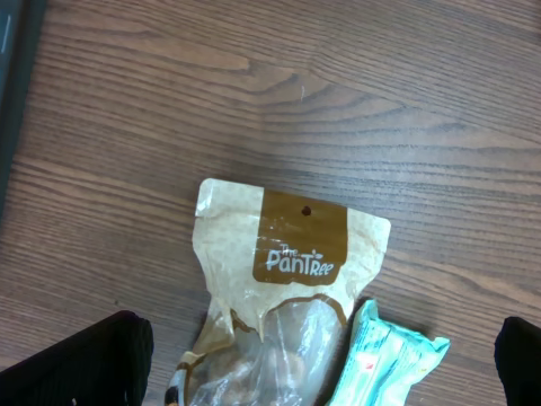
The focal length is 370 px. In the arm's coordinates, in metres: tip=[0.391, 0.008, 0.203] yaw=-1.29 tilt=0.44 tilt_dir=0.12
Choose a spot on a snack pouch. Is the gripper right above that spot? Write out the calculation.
Snack pouch: at (290, 248)
Where the gripper would land: (301, 248)
Offset right in the image ≈ -0.008 m
Offset up in the image ≈ 0.000 m
Image right, in the arm's axes = (cos(yaw), sin(yaw)) = (cos(-1.29), sin(-1.29)) = (0.277, -0.961)
Image up, in the arm's axes = (-sin(yaw), cos(yaw)) = (0.961, 0.277)
Move = offset right × image right + offset up × image up = -0.008 × (0.277, -0.961) + 0.000 × (0.961, 0.277) = (-0.002, 0.008) m
Goal = tip + move = (0.391, 0.008) + (-0.002, 0.008) = (0.389, 0.016) m
Length of the move = √((-0.002)² + 0.008²) = 0.008 m
Lined up (within 0.02 m)? 0.008 < 0.02, so yes
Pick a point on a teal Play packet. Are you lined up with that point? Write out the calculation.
Teal Play packet: at (395, 355)
Where the gripper would land: (301, 248)
Offset right in the image ≈ 0.071 m
Offset up in the image ≈ -0.084 m
Image right, in the arm's axes = (cos(yaw), sin(yaw)) = (cos(-1.29), sin(-1.29)) = (0.277, -0.961)
Image up, in the arm's axes = (-sin(yaw), cos(yaw)) = (0.961, 0.277)
Move = offset right × image right + offset up × image up = 0.071 × (0.277, -0.961) + (-0.084) × (0.961, 0.277) = (-0.061, -0.091) m
Goal = tip + move = (0.391, 0.008) + (-0.061, -0.091) = (0.330, -0.083) m
Length of the move = √((-0.061)² + (-0.091)²) = 0.110 m
Lined up (within 0.02 m)? 0.110 ≥ 0.02, so no
